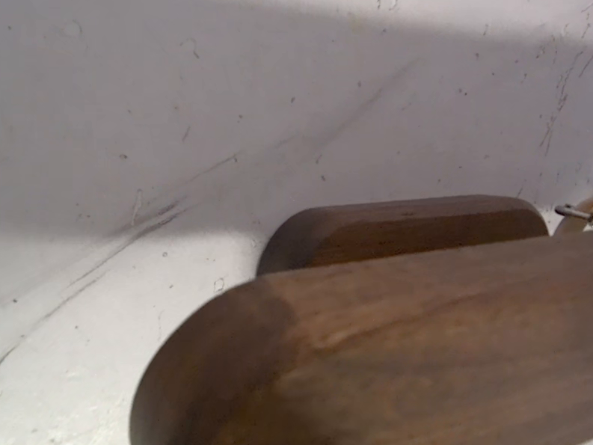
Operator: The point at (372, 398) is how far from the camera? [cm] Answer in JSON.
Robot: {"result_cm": 8.2}
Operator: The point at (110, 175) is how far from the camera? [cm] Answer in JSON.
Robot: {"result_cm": 13.9}
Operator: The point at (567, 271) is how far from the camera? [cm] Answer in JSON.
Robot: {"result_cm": 10.9}
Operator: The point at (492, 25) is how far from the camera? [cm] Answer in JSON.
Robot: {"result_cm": 21.9}
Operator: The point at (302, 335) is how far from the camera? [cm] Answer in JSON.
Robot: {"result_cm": 7.3}
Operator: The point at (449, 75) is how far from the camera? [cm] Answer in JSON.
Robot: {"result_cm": 21.0}
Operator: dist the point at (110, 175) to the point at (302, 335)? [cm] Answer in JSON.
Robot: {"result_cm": 9.0}
